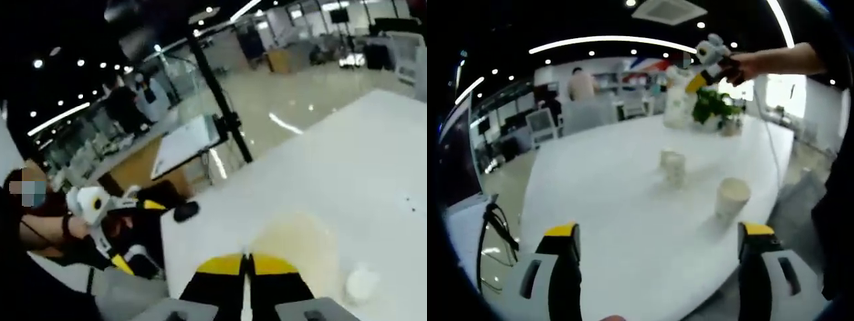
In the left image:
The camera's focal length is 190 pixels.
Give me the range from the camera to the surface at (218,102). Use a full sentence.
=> From where the picture was taken, the surface at (218,102) is about 687 mm away.
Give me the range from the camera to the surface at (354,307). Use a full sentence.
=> From where the picture was taken, the surface at (354,307) is about 190 mm away.
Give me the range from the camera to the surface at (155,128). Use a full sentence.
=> From where the picture was taken, the surface at (155,128) is about 2077 mm away.
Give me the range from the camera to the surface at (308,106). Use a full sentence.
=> From where the picture was taken, the surface at (308,106) is about 2706 mm away.
